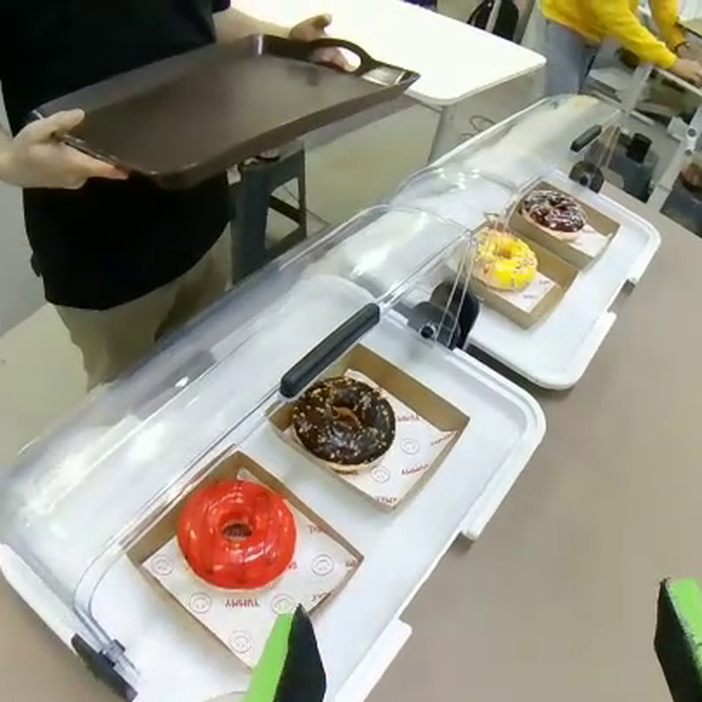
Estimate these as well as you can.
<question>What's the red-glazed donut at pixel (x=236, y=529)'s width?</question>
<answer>roughly 0.096 meters</answer>
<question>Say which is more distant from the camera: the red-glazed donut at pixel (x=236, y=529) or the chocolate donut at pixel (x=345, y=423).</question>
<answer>the chocolate donut</answer>
